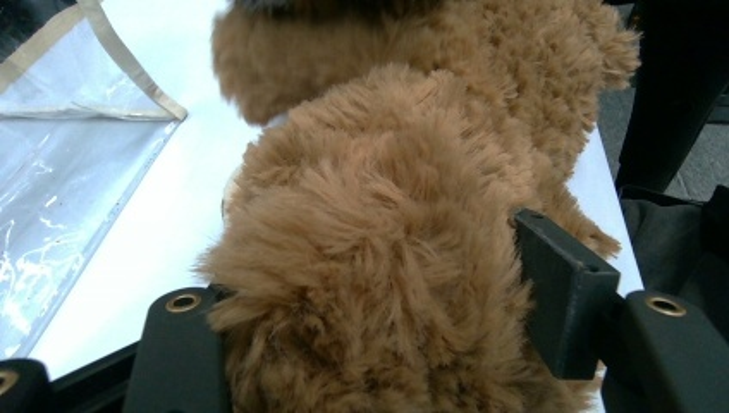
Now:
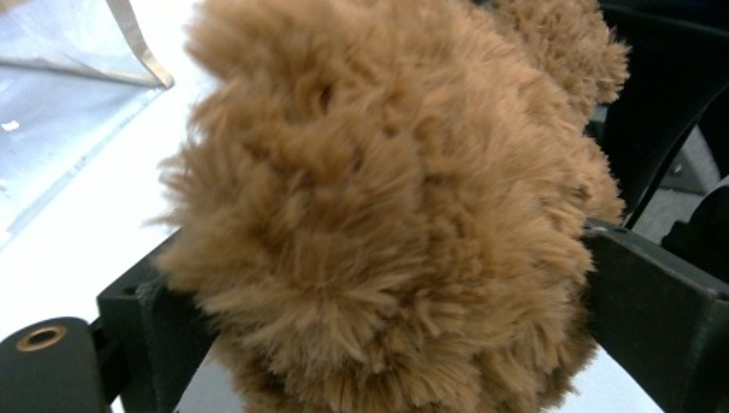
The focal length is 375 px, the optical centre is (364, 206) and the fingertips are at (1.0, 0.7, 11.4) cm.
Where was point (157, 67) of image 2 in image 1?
[169, 103]
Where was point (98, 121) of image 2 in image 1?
[126, 164]
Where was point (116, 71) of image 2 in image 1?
[134, 112]
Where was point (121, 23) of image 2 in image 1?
[128, 72]
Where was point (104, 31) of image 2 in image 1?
[114, 80]
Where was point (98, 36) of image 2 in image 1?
[110, 85]
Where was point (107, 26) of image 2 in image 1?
[116, 76]
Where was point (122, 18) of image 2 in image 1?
[129, 68]
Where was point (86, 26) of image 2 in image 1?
[100, 79]
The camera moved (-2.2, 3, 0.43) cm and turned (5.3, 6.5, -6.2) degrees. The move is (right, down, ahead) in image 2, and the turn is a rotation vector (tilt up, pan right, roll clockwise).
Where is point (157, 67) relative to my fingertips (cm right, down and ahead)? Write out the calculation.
Same point in image 1: (169, 103)
Lens distortion: small
With the camera's turn undone = (169, 103) rotated by (-5.3, -6.5, 6.2) degrees = (128, 110)
Parallax in y = 110 − 67 = 43 px
Pixels from centre = 110 − 206 = -96 px
Depth = (focal length × move down − pixels from centre × move ahead) ÷ parallax = (375 × 3 − (-96) × 0.43) ÷ 43 = (1125 − (-41.28)) ÷ 43 = 1166.28 ÷ 43 = 27.1 cm
Right of the camera ≈ -15.2 cm
Down from the camera ≈ -10.1 cm
Offset = (right, down, depth) − fingertips = (-15.2, -10.1, 27.1) − (1.0, 0.7, 11.4) = (-16.2, -10.8, 15.7) cm
If I closed now, would that point be between the fingertips? no
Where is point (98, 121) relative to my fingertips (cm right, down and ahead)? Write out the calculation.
Same point in image 1: (126, 164)
Lens distortion: small
With the camera's turn undone = (126, 164) rotated by (-5.3, -6.5, 6.2) degrees = (69, 167)
Parallax in y = 167 − 121 = 46 px
Pixels from centre = 167 − 206 = -39 px
Depth = (focal length × move down − pixels from centre × move ahead) ÷ parallax = (375 × 3 − (-39) × 0.43) ÷ 46 = (1125 − (-16.77)) ÷ 46 = 1141.77 ÷ 46 = 24.8 cm
Right of the camera ≈ -17.8 cm
Down from the camera ≈ -5.7 cm
Offset = (right, down, depth) − fingertips = (-17.8, -5.7, 24.8) − (1.0, 0.7, 11.4) = (-18.8, -6.4, 13.4) cm
If I closed now, would that point be between the fingertips? no
